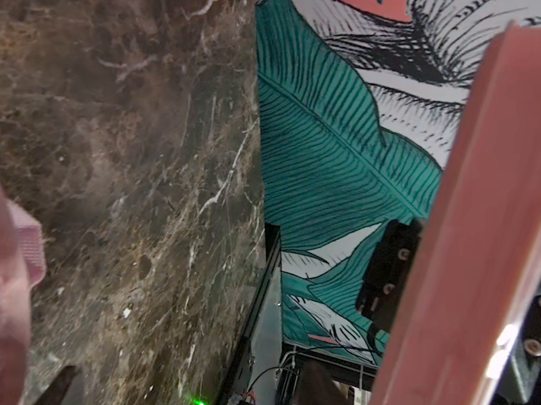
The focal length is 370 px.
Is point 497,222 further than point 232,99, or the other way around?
point 232,99

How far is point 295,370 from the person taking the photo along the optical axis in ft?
2.662

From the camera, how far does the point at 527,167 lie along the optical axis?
0.119 metres

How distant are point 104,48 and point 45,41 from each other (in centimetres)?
4.1

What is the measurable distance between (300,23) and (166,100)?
0.317 m

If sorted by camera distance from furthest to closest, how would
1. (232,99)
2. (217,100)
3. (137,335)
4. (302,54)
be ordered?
(302,54) → (232,99) → (217,100) → (137,335)

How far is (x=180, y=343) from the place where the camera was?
321 millimetres

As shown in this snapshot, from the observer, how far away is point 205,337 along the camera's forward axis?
14.97 inches

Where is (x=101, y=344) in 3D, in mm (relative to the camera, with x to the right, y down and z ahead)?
(-101, 79, 209)

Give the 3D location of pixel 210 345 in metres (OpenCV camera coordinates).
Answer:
(-0.066, 0.140, 0.396)

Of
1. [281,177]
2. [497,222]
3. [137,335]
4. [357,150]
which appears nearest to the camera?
[497,222]

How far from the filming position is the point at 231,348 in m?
0.470

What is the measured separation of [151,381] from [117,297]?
9.2cm

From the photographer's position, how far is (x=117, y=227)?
0.210 m

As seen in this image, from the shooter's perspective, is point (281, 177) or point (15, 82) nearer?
point (15, 82)

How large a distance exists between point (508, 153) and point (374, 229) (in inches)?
20.85

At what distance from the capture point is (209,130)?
32.9 cm

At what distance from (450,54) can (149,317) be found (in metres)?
0.444

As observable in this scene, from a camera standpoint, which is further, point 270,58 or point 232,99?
point 270,58

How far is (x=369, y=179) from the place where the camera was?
1.956 feet

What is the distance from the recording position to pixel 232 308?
18.09 inches

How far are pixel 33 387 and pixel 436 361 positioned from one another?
167 millimetres

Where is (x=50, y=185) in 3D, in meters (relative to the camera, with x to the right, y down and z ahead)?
(-0.102, -0.007, 0.155)
